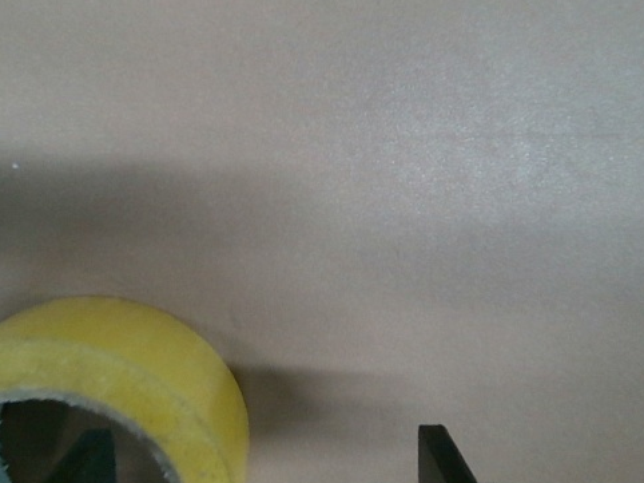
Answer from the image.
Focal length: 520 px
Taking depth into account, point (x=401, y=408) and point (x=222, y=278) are 7.8 centimetres apart.
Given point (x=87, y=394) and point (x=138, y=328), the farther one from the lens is point (x=138, y=328).
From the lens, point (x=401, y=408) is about 18.4 centimetres away.
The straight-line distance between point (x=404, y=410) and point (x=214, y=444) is 7.4 centimetres.
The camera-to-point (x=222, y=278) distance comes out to 17.4 centimetres.
